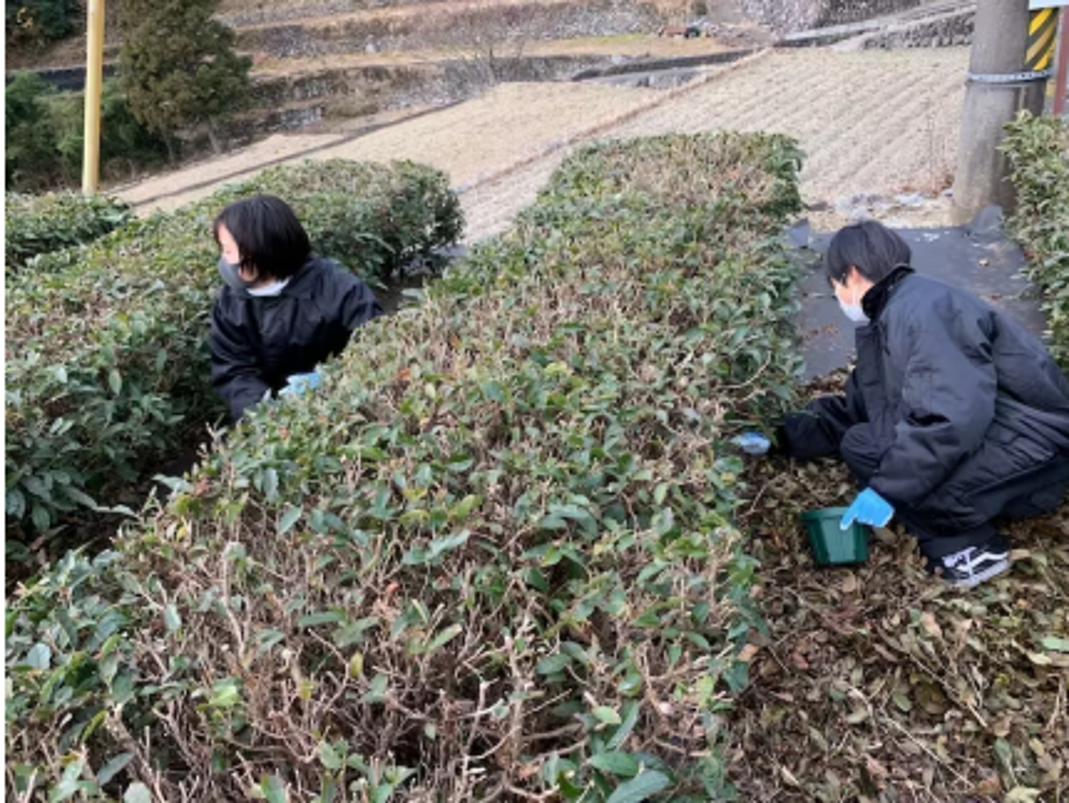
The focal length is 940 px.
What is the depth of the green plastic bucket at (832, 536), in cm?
253.7
